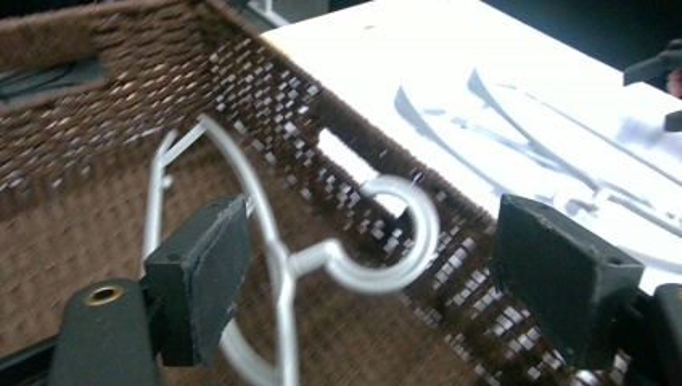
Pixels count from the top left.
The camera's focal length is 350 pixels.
Point 246,28 lies at roughly 25 centimetres from the camera.
Between point 131,79 and point 372,55, the distance is 32 centimetres.
The distance from the camera to point 430,359 comes out to 23 centimetres.
Comparing how far point 18,304 and point 372,55 are from the camera, the nearer is point 18,304.
Between point 225,240 and point 131,79, the more distant from the lens is point 131,79.
The distance separating point 18,304 and point 172,370 is roughly 11 centimetres.
The camera sees point 172,370 at a depth of 21 centimetres.
